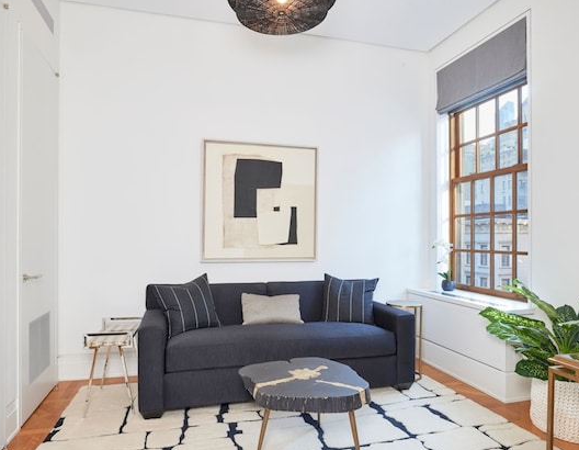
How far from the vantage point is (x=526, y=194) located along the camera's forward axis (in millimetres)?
3364

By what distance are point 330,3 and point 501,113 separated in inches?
83.7

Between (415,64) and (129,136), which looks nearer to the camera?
(129,136)

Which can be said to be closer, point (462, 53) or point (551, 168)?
point (551, 168)

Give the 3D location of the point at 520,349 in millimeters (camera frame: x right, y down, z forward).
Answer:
(1513, 819, 2689)

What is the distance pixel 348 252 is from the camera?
415 centimetres

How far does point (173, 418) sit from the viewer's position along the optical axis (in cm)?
268

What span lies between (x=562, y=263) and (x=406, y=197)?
169 cm

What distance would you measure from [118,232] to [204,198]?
808mm

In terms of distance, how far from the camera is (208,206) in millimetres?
3734

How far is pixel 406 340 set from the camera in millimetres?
3240

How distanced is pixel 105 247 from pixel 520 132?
145 inches

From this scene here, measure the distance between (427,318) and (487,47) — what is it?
8.34ft

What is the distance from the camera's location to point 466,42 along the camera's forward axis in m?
3.93

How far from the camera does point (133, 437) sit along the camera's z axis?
2.40m

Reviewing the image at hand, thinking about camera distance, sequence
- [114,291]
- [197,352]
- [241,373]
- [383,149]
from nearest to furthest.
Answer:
[241,373] → [197,352] → [114,291] → [383,149]

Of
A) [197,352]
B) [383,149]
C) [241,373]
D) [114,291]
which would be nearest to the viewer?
[241,373]

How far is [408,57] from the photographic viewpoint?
4448mm

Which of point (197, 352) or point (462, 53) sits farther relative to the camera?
point (462, 53)

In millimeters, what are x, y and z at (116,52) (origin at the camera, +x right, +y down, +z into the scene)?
(-1524, -1519, 3560)

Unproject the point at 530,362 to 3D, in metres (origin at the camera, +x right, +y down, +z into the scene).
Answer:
(1.55, 0.89, 2.65)

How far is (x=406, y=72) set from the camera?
14.5 ft

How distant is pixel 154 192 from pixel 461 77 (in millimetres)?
3114
